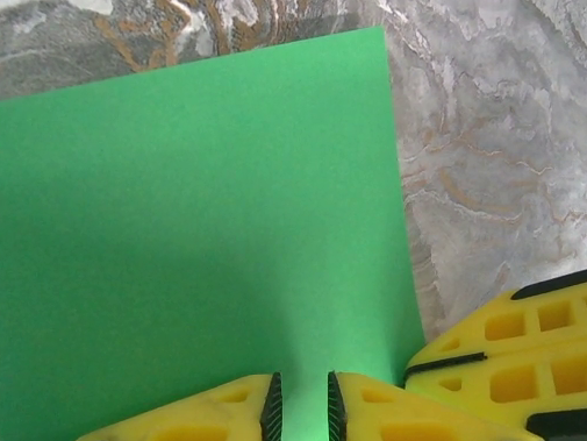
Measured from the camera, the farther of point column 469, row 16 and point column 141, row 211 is point column 469, row 16.
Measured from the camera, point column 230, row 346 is 88 mm away.
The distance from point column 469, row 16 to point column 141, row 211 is 114 mm.
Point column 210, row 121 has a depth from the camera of 82 mm.
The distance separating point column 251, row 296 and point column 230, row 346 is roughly 10 mm.
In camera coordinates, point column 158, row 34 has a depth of 78 mm.
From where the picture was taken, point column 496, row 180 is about 149 mm away.
